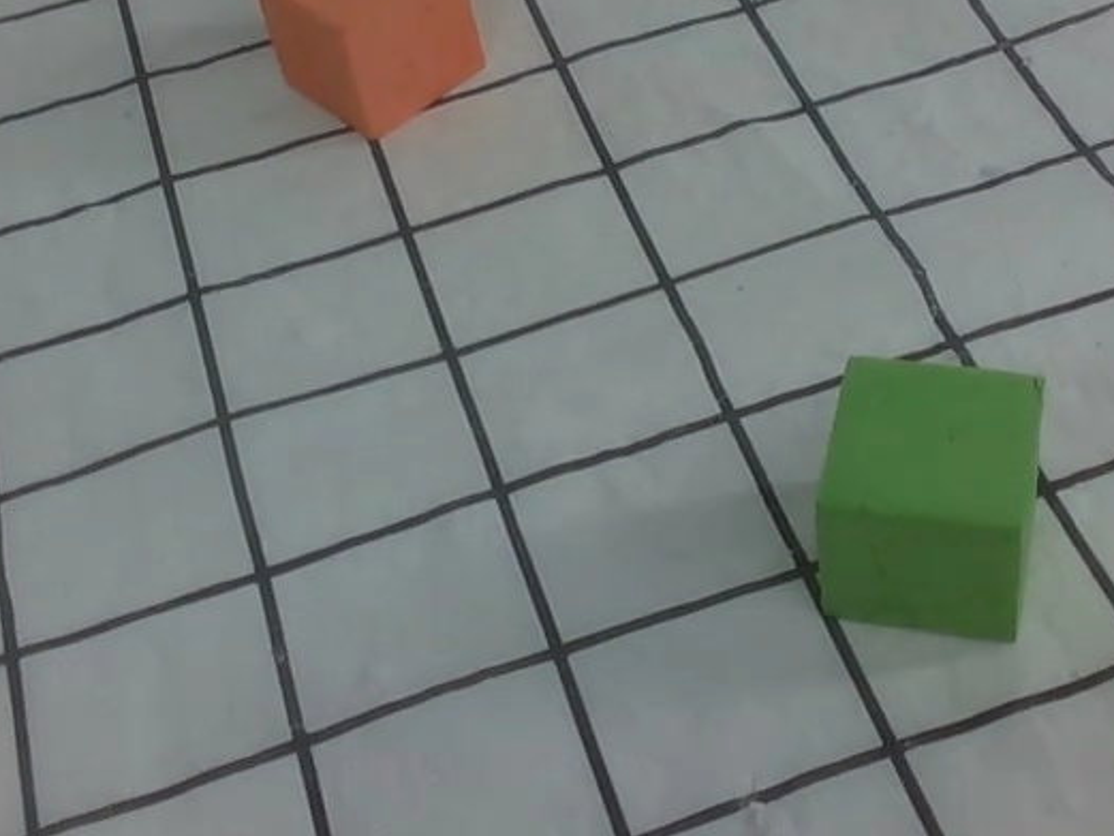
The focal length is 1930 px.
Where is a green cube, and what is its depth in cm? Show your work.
Pixel: (931, 501)
Edges: (908, 630), (948, 364)
Size in pixels = √((948 - 908)² + (630 - 364)²) = 269 px
Real size ≈ 4.8 cm
Distance from the camera = focal length × real size / size in pixels = 1930 × 4.8 / 269 = 34.4 cm
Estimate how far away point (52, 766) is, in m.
0.348
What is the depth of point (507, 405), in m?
0.393
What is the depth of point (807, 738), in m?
0.335
